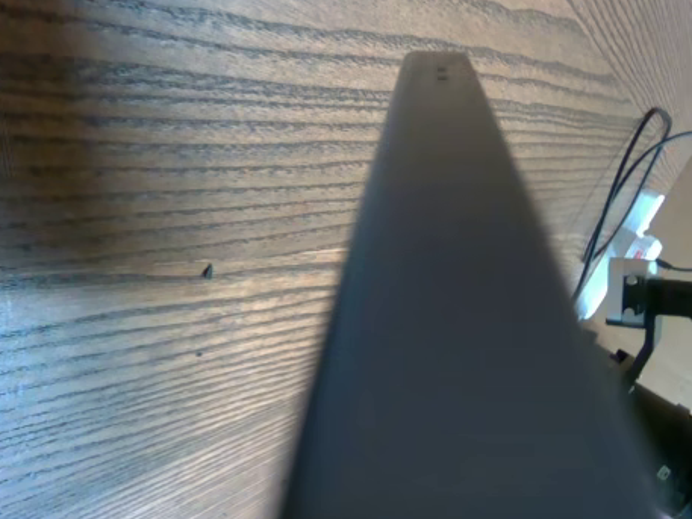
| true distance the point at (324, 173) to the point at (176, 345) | 66 millimetres |
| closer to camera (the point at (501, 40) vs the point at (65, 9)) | the point at (65, 9) |
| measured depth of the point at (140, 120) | 102 millimetres |
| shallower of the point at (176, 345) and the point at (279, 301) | the point at (176, 345) |
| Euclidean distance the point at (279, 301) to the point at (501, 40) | 128 millimetres |
